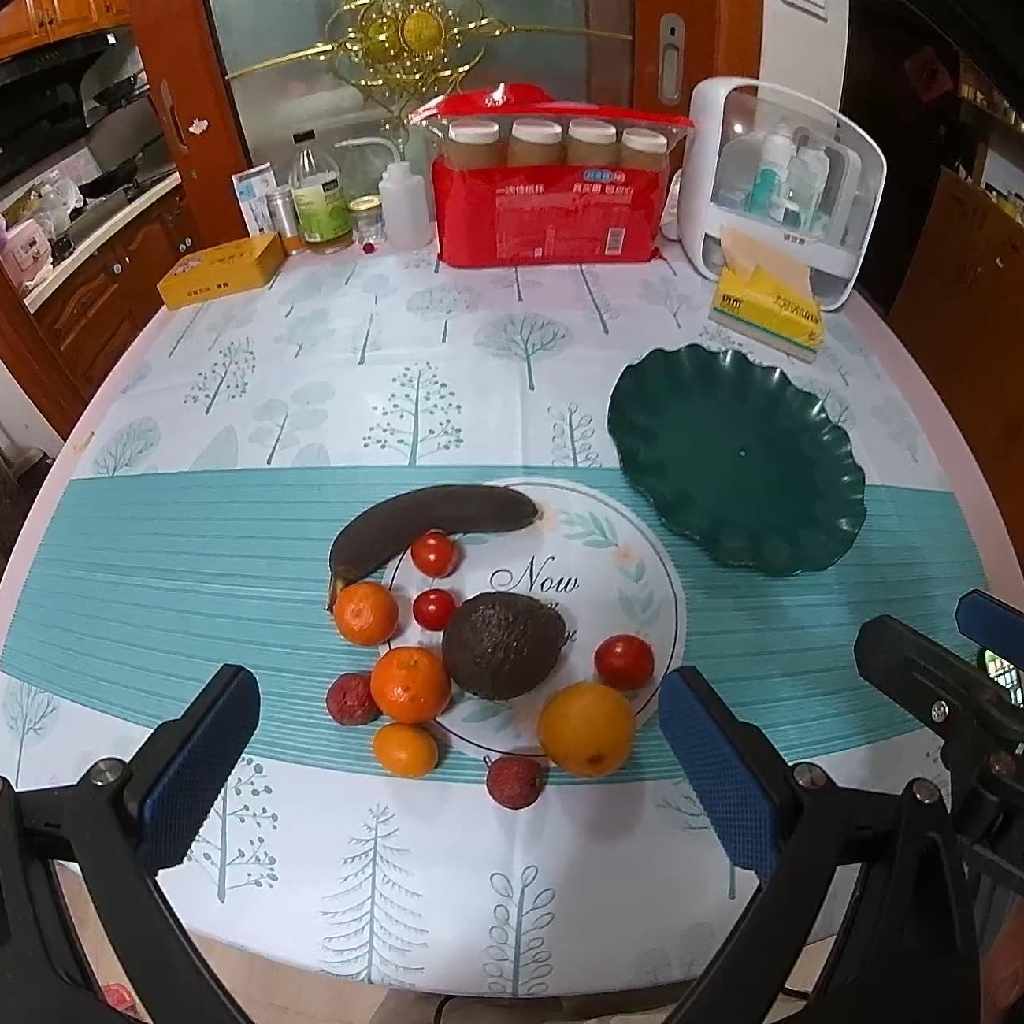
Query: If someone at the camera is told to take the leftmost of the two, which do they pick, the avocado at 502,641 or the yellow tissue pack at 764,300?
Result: The avocado
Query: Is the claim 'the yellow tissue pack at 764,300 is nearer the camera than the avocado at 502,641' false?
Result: Yes
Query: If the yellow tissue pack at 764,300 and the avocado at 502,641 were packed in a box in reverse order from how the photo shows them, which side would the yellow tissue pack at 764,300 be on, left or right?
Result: Left
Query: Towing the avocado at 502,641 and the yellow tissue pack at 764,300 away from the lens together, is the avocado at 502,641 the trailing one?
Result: Yes
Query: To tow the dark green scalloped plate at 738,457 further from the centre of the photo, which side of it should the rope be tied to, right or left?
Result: Right
